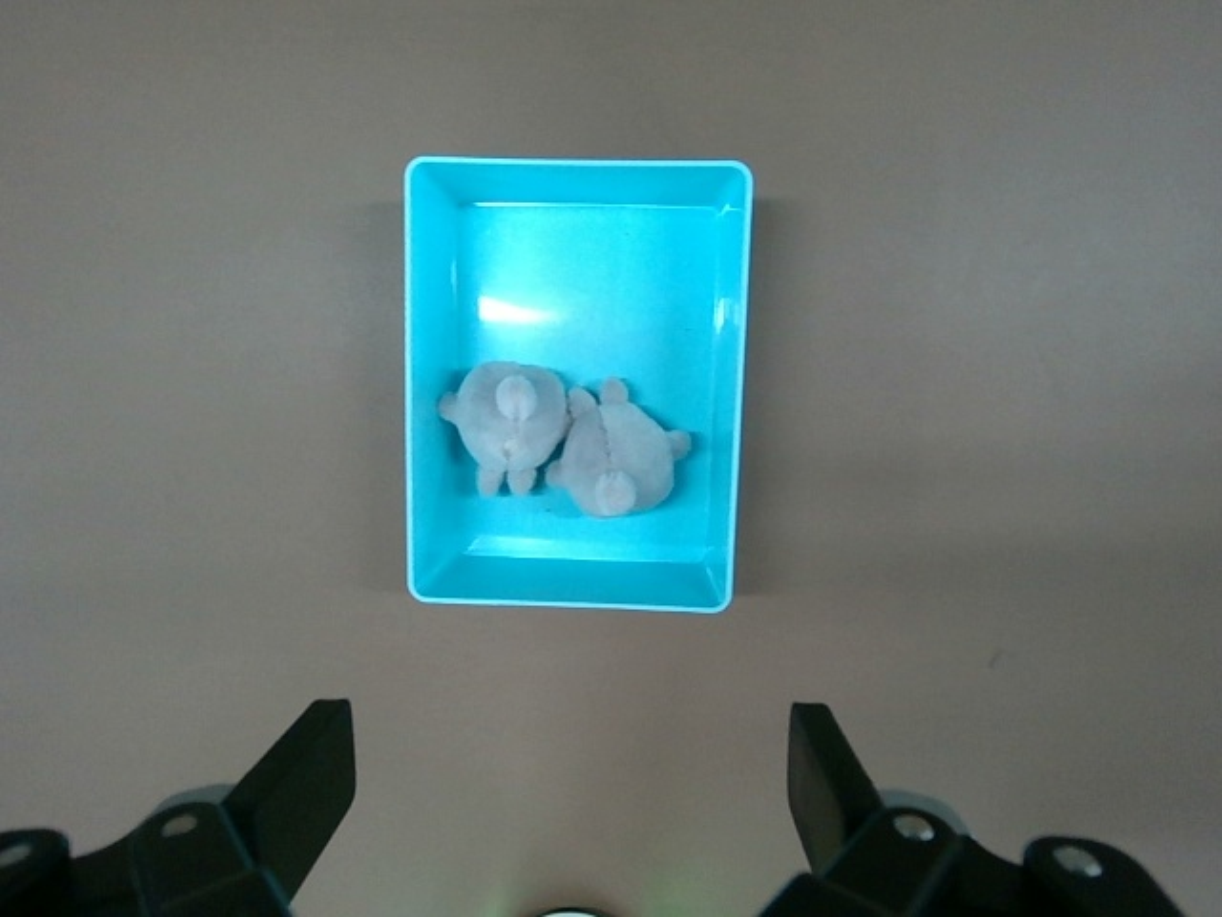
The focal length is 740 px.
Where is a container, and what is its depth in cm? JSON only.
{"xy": [573, 268], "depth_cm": 61.5}
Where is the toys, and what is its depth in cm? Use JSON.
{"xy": [571, 438], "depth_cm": 59.2}
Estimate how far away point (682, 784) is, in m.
0.678
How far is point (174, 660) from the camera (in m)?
0.673
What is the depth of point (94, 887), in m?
0.100
